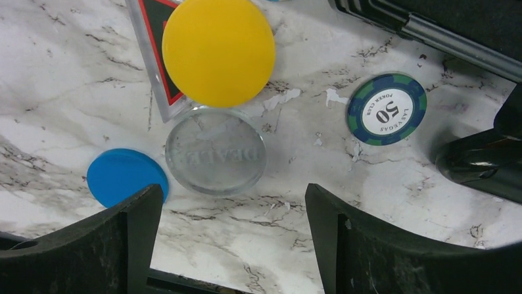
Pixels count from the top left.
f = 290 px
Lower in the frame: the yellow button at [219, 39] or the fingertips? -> The fingertips.
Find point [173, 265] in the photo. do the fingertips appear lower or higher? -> Higher.
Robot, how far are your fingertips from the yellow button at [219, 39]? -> 0.074 m.
